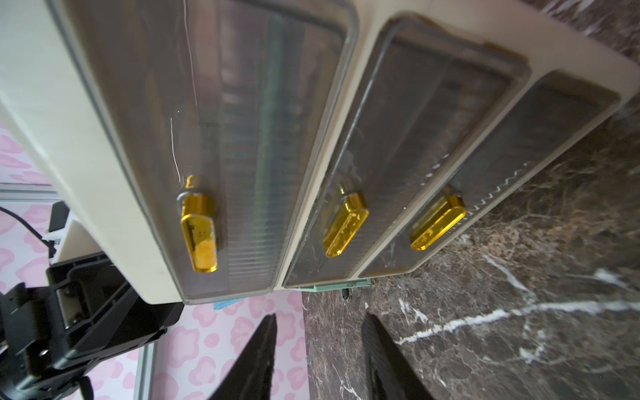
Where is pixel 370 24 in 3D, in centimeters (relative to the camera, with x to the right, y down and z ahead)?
(1.5, -4.7, 6.4)

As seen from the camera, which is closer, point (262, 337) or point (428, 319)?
point (262, 337)

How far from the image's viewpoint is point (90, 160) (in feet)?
0.244

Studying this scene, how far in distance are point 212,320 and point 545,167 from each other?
73.6 centimetres

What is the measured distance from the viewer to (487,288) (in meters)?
0.184

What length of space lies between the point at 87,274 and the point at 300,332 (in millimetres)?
628

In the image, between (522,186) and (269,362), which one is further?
(522,186)

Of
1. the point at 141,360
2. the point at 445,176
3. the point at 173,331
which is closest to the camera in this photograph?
the point at 445,176

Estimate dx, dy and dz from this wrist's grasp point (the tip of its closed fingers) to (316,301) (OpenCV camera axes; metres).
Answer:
(-0.002, 0.181, 0.459)

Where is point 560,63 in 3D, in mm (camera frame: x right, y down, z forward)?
(93, -49, 85)

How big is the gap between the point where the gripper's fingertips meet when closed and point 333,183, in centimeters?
6.0

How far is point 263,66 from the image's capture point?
66 millimetres

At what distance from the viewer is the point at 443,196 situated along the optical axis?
13.7 cm

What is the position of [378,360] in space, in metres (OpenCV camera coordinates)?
(0.020, 0.047, 0.072)

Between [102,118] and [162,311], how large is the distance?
8.06 inches

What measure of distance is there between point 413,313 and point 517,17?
0.262m

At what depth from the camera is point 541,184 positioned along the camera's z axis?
5.96 inches

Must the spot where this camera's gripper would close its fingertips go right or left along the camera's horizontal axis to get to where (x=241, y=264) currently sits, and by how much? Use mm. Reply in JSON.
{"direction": "left", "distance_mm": 48}

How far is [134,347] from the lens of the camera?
0.673 feet

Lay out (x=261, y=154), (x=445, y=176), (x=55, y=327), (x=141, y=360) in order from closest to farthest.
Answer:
(x=261, y=154), (x=445, y=176), (x=55, y=327), (x=141, y=360)

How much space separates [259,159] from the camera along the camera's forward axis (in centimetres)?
8.9

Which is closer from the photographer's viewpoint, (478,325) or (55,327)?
(55,327)

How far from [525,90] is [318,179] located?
9.1 centimetres

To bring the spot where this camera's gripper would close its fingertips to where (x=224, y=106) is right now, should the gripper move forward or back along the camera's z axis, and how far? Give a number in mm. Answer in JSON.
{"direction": "back", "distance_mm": 23}

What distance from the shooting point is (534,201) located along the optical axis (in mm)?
156

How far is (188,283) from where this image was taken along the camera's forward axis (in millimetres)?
142

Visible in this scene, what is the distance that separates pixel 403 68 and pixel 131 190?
10.7 centimetres
